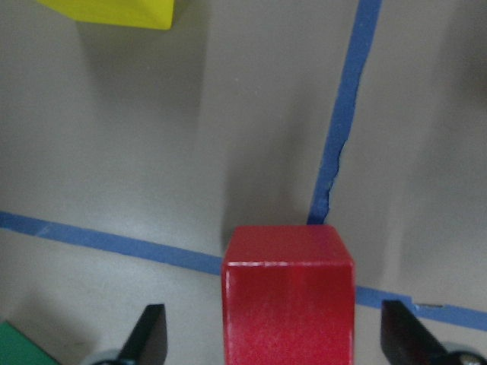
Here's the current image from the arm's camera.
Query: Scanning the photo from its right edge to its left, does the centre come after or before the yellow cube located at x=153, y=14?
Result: Before
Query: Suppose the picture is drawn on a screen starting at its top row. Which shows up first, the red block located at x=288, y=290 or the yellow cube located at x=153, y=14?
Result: The yellow cube
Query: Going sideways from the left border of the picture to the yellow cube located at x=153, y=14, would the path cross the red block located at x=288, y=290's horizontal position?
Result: No
